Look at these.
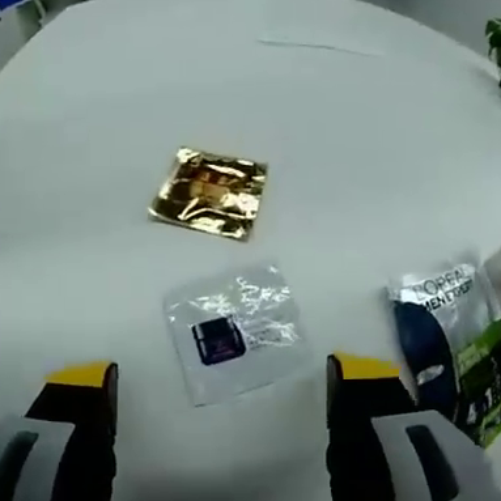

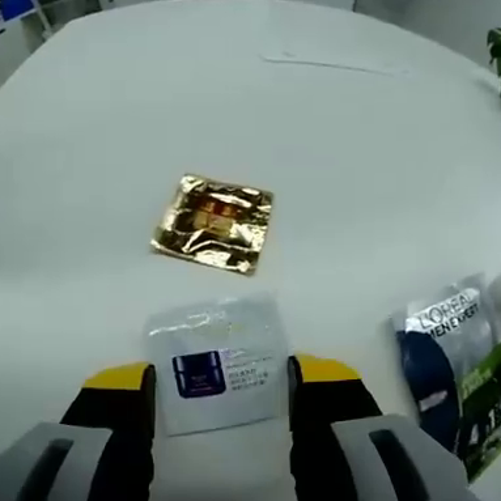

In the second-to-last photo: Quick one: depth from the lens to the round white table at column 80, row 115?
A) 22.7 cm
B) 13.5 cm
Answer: A
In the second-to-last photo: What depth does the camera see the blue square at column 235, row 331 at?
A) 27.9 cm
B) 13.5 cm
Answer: B
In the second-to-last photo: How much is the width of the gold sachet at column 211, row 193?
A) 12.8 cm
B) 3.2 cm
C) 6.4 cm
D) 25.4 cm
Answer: C
